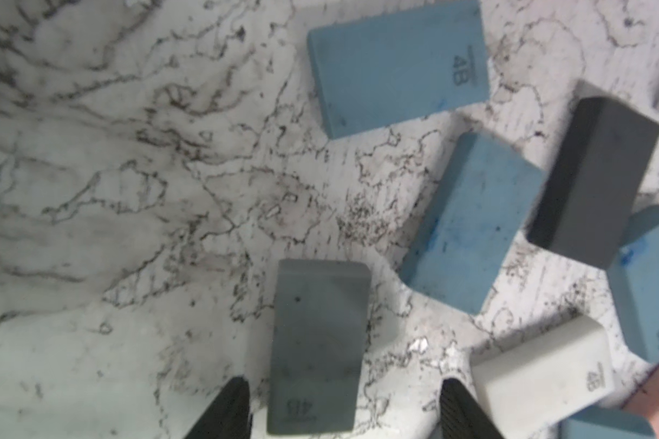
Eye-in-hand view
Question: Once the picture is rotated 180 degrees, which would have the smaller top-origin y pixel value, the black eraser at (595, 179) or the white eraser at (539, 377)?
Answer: the white eraser

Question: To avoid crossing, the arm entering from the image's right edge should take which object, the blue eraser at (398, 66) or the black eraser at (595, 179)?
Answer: the black eraser

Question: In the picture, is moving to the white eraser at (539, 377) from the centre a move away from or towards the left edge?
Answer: away from

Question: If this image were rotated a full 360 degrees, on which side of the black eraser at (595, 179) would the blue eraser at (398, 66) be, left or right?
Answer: left

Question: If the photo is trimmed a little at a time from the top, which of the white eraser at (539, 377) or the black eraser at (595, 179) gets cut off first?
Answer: the black eraser

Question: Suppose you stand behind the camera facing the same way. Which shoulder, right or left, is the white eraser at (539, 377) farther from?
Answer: left

